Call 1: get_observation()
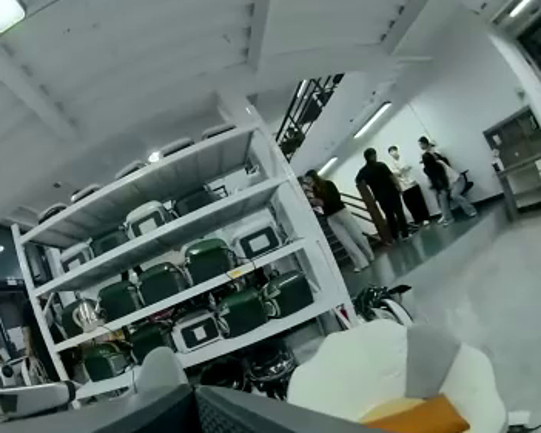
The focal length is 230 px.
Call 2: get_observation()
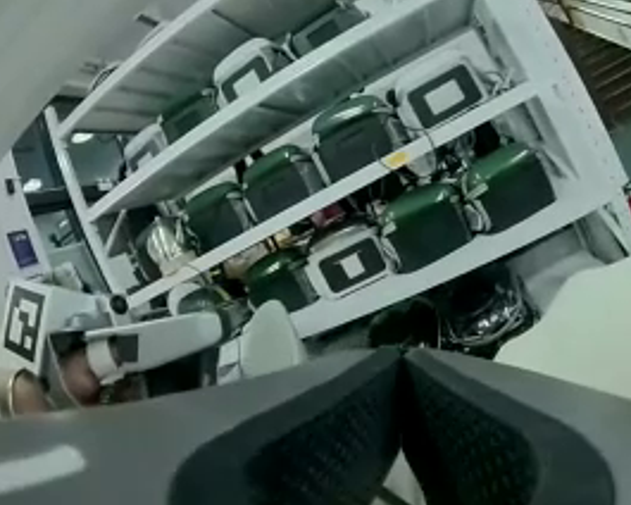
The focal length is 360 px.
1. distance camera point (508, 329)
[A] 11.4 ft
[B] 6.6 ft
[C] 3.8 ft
[C] 3.8 ft
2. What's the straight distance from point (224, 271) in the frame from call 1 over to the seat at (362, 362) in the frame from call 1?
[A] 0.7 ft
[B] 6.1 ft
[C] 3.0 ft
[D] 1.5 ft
[C] 3.0 ft
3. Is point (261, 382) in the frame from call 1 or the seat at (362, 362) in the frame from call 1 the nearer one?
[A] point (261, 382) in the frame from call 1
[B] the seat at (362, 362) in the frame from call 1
[B] the seat at (362, 362) in the frame from call 1
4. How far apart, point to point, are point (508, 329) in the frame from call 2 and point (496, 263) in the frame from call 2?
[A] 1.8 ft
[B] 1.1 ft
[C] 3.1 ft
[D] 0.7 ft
[B] 1.1 ft
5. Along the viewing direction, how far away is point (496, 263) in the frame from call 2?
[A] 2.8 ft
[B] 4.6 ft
[B] 4.6 ft
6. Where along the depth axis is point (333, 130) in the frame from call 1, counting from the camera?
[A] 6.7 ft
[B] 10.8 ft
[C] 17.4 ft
[C] 17.4 ft
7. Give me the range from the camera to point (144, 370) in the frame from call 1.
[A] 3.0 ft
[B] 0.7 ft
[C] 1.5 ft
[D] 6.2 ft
[A] 3.0 ft
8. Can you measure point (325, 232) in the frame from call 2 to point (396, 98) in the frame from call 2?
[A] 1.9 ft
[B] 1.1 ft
[A] 1.9 ft
